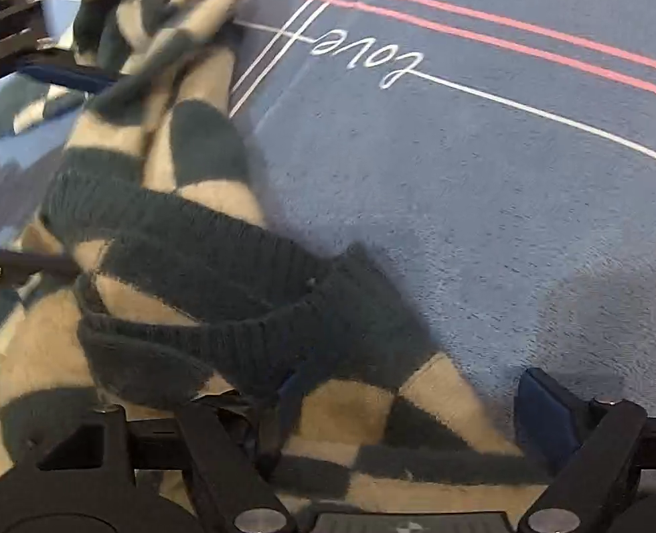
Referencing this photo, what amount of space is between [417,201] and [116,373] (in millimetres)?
114

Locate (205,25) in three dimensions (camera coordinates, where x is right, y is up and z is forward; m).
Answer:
(-0.064, 0.116, 0.220)

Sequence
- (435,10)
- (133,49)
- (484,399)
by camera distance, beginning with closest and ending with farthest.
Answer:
(484,399), (435,10), (133,49)

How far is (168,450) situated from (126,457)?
0.58 inches

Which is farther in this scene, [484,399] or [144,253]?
[144,253]

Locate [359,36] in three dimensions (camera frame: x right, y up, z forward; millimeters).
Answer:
(11, 105, 210)

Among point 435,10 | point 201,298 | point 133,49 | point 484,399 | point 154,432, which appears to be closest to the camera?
point 154,432

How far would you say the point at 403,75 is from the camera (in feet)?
0.627

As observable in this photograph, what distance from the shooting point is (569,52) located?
16.3cm

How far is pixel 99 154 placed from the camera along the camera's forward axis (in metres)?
0.202

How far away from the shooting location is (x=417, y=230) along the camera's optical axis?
16.5 cm

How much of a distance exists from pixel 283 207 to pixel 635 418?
0.147m

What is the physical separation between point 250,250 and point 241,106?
0.317ft

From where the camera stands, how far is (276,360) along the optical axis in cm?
13.8

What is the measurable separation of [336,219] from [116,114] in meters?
0.123

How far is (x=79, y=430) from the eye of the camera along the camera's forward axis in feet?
0.269

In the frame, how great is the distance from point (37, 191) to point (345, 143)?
0.243 metres

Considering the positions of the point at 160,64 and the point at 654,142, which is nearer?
the point at 654,142

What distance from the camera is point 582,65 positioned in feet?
0.520

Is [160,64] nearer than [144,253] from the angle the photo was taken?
No

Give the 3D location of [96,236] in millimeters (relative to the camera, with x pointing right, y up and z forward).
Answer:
(-87, 11, 172)

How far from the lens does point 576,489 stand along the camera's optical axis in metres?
0.059

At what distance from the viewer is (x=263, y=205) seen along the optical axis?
19.8 centimetres
